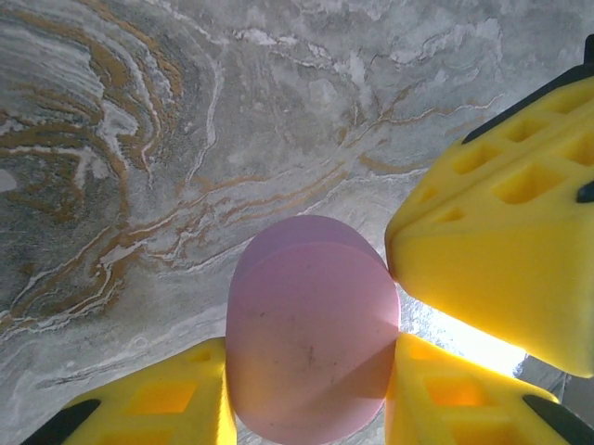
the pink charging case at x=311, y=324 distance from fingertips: 1.9 cm
